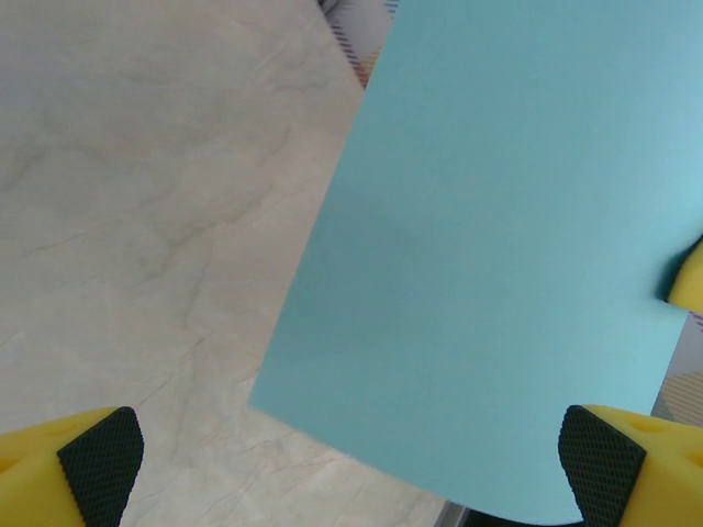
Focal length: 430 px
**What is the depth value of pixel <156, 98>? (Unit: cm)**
About 39.4 cm.

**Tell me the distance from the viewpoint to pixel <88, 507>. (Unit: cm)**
About 7.5 cm.

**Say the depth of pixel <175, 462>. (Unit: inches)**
About 11.3 in.

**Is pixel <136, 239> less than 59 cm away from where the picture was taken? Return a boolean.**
True

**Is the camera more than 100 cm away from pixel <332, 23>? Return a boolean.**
False

